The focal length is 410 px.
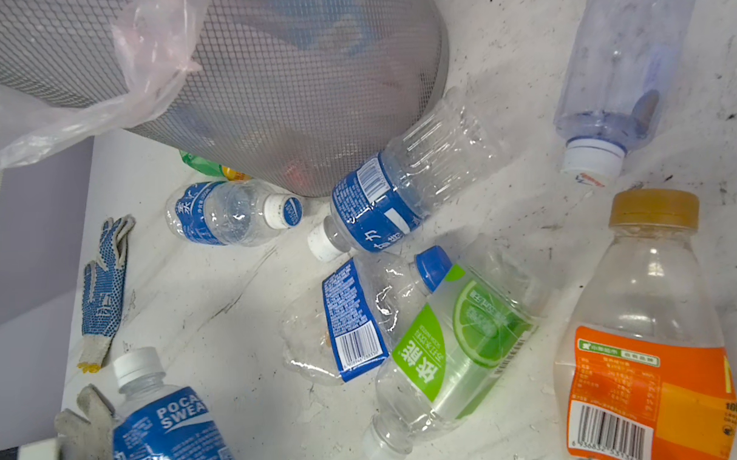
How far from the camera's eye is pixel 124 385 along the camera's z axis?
26.8 cm

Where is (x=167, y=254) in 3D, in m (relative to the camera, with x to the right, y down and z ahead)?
(-0.262, 0.031, 0.536)

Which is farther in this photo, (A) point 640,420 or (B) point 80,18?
(A) point 640,420

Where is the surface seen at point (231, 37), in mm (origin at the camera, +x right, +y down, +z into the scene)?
(-65, -85, 201)

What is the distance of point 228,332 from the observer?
438 mm

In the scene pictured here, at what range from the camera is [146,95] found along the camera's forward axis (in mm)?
185

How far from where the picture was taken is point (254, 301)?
42.9 cm

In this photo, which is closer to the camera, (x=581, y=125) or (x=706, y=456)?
(x=706, y=456)

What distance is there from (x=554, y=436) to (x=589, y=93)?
7.74 inches

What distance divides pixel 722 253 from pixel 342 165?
0.248 metres

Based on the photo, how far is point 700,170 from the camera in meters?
0.242

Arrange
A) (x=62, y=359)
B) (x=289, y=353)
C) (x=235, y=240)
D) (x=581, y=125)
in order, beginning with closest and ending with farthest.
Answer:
1. (x=581, y=125)
2. (x=289, y=353)
3. (x=235, y=240)
4. (x=62, y=359)

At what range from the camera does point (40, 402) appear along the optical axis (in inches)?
24.62

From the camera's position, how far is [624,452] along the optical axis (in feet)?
0.644

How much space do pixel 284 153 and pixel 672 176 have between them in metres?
0.247

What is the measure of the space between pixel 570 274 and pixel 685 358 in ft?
0.265

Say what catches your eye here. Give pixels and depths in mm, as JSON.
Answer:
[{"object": "orange-labelled bottle", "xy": [648, 367], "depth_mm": 209}]

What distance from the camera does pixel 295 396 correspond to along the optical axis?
1.210ft
